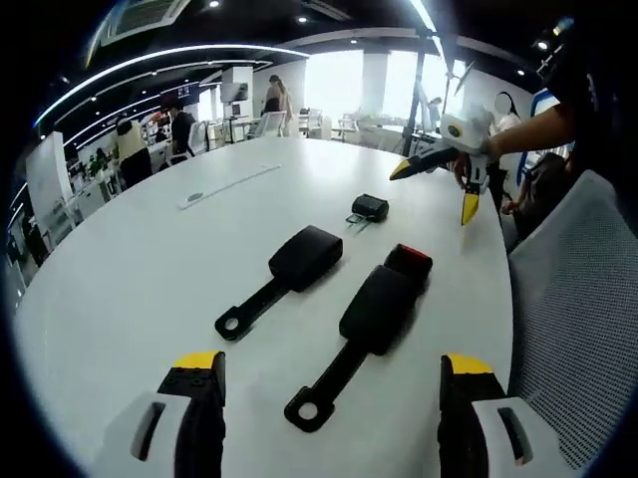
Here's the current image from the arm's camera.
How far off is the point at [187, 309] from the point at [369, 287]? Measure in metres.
0.172 metres
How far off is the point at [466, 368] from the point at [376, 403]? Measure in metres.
0.074 metres
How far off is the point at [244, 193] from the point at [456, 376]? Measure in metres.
0.400 metres
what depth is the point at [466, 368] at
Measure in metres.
0.077 metres
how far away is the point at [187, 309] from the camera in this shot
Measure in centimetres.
16.6 centimetres
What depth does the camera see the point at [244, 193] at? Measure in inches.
14.2 inches
